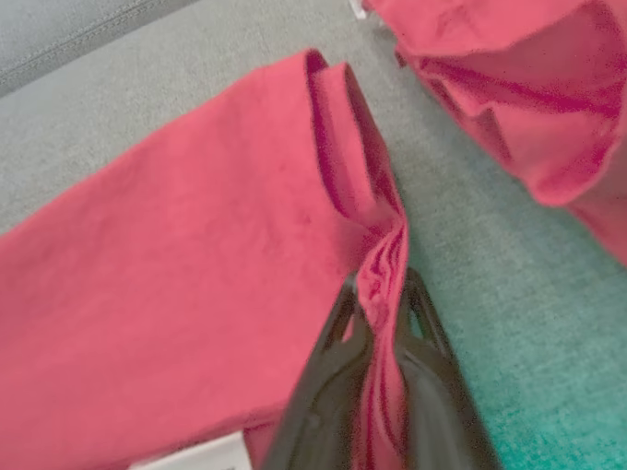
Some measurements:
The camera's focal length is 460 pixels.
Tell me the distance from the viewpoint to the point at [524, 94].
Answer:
Approx. 0.080 meters.
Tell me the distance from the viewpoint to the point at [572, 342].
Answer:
Approx. 0.088 meters.
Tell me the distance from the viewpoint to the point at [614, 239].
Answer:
Approx. 0.077 meters.
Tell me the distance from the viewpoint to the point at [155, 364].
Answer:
Approx. 0.108 meters.
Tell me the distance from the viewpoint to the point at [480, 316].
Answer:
Approx. 0.097 meters.
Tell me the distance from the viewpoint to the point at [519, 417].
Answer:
Approx. 0.084 meters.
